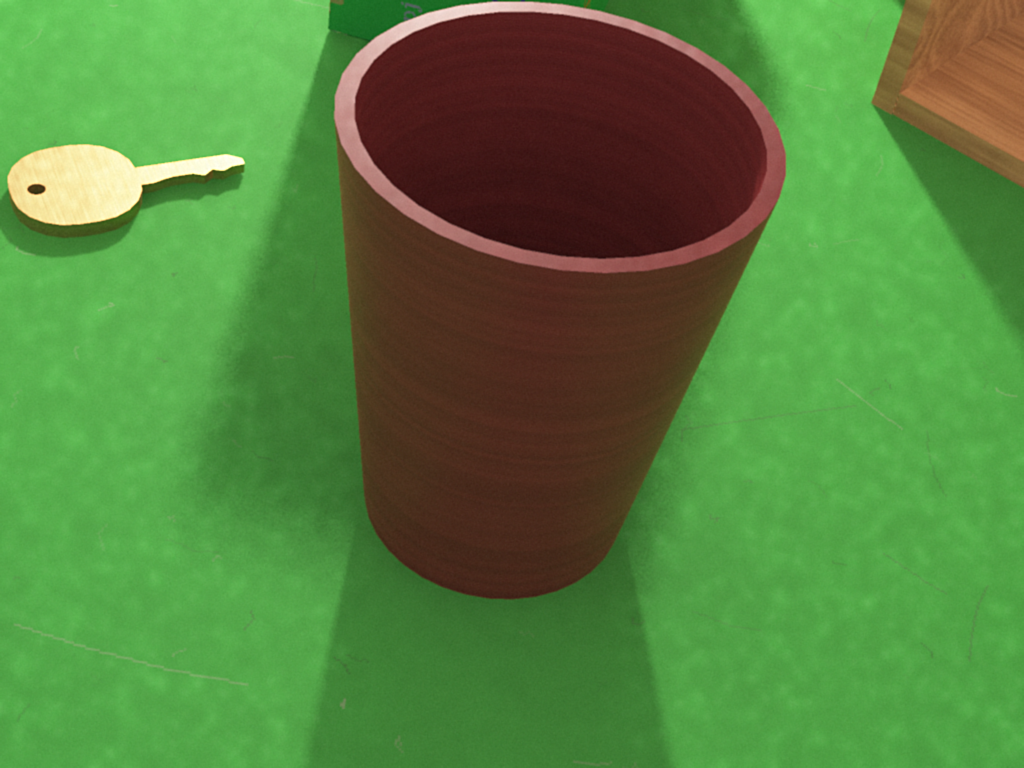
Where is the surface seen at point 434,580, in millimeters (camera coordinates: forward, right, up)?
(294, -14, -35)

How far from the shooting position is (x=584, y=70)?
28.1 centimetres

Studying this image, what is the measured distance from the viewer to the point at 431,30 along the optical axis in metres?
0.268

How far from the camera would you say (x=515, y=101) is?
28.4 cm

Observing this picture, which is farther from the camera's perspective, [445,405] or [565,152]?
[565,152]

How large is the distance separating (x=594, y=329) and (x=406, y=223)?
1.23 inches

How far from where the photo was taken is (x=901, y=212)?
0.396 meters

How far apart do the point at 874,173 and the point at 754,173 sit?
0.518 ft

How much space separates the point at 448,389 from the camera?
0.828 ft

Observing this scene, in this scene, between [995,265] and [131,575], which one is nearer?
[131,575]

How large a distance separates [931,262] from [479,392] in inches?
6.73

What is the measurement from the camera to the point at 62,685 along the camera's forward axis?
10.58 inches

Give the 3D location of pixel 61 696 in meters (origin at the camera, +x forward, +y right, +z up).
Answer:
(0.267, -0.074, -0.051)

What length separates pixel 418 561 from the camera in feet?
0.958

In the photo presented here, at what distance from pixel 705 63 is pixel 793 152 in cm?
14.3

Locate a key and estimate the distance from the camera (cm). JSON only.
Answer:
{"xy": [96, 187], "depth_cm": 35.6}

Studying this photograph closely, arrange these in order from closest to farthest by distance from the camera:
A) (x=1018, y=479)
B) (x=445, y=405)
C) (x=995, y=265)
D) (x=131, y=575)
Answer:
(x=445, y=405), (x=131, y=575), (x=1018, y=479), (x=995, y=265)

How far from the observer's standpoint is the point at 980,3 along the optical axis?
1.413 ft
